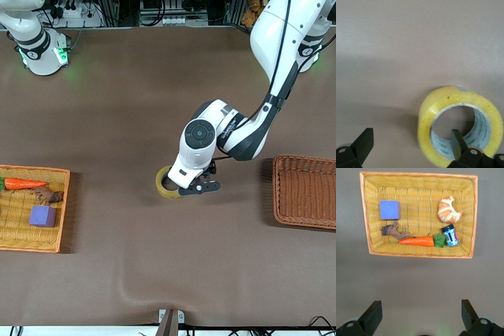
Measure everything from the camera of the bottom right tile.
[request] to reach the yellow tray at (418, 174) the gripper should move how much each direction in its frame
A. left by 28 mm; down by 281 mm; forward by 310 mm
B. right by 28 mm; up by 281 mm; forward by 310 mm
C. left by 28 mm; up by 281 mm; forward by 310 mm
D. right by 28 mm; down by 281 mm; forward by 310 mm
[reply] C
